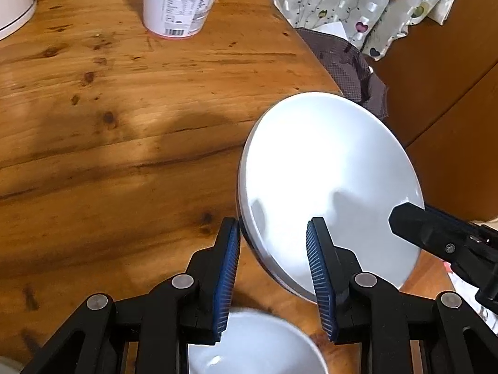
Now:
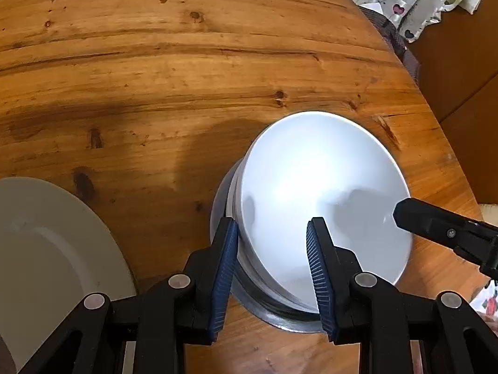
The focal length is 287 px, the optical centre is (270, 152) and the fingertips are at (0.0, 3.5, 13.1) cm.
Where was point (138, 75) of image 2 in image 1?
[54, 219]
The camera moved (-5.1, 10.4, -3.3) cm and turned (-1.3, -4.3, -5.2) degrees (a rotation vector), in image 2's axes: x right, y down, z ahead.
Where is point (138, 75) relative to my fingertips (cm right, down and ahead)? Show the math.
Match in image 1: (54, 219)
Lens distortion: too large to triangulate
Depth ≈ 23.2 cm
Right of the camera ≈ -11.8 cm
Down from the camera ≈ -6.9 cm
From the fingertips = (right, down, depth) − fingertips = (-11.8, -6.9, 23.2) − (0.0, 3.5, 13.1) = (-11.8, -10.4, 10.1) cm
Between the fingers? no
